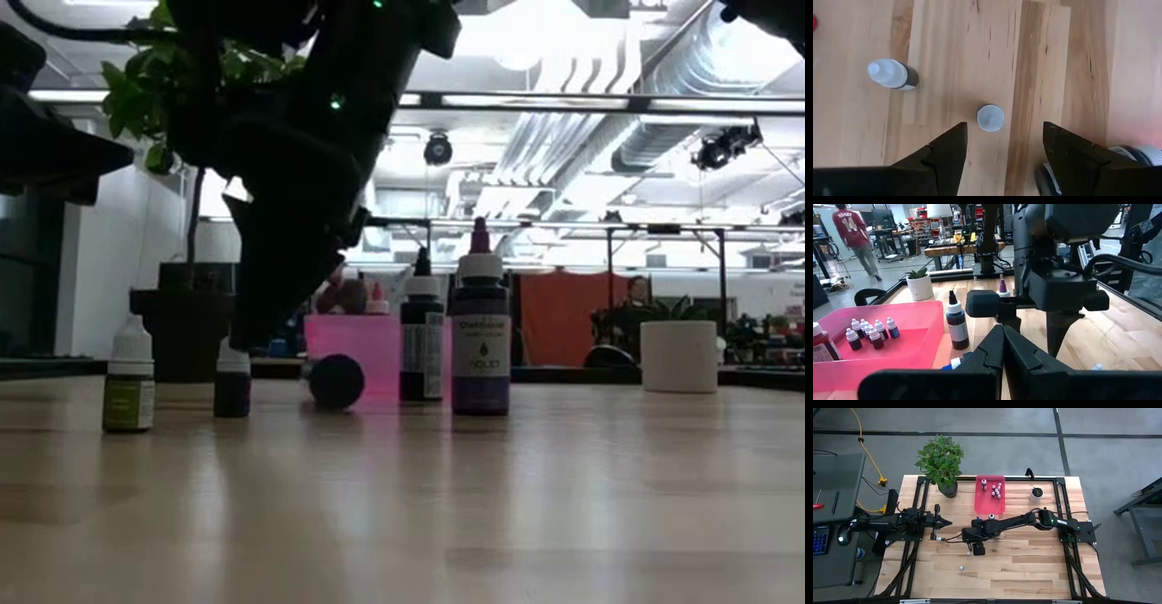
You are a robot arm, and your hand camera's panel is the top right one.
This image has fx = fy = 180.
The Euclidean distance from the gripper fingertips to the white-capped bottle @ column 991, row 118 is 1.2 cm.
